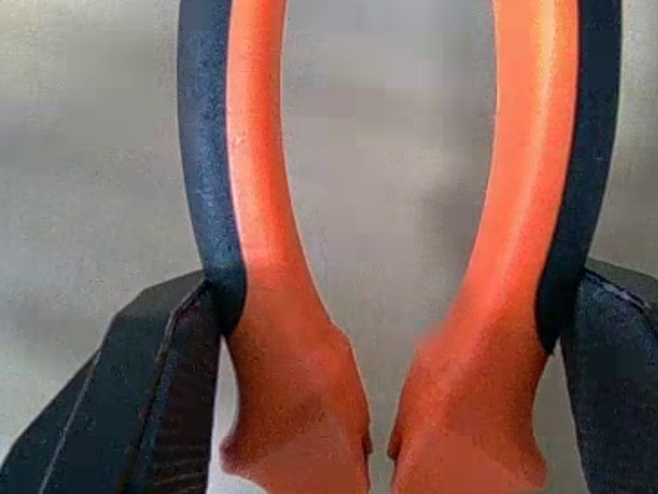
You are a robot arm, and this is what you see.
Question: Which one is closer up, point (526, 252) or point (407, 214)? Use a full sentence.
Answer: Comparing point (526, 252) with point (407, 214), the nearer to the camera is point (526, 252).

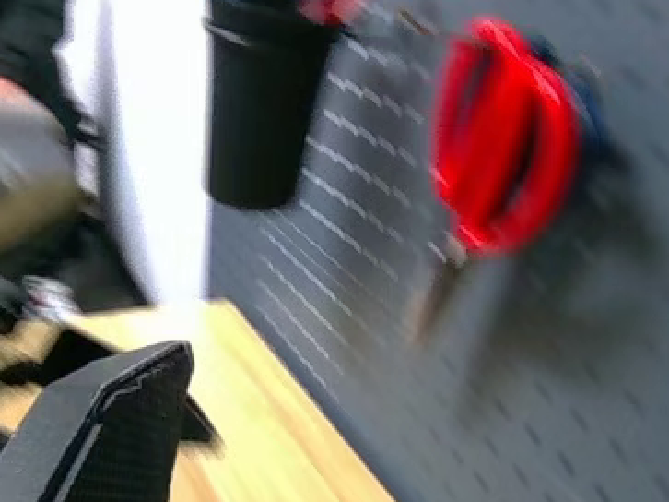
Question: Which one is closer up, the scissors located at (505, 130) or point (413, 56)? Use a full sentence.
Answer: Comparing the scissors located at (505, 130) with point (413, 56), the nearer to the camera is the scissors located at (505, 130).

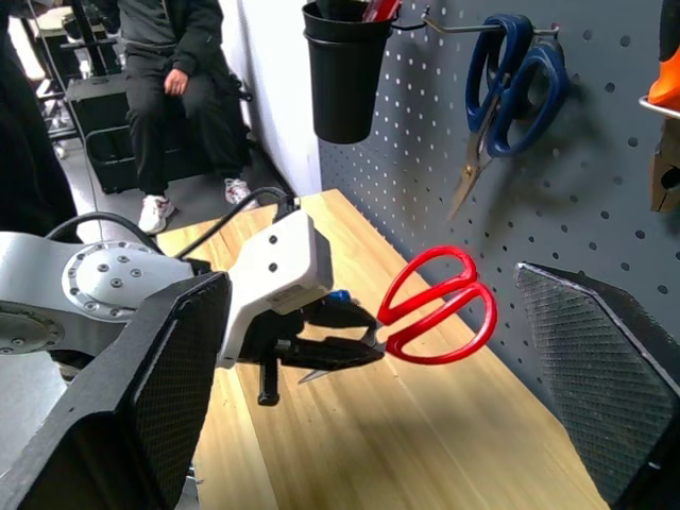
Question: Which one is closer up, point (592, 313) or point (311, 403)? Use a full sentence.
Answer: Comparing point (592, 313) with point (311, 403), the nearer to the camera is point (592, 313).

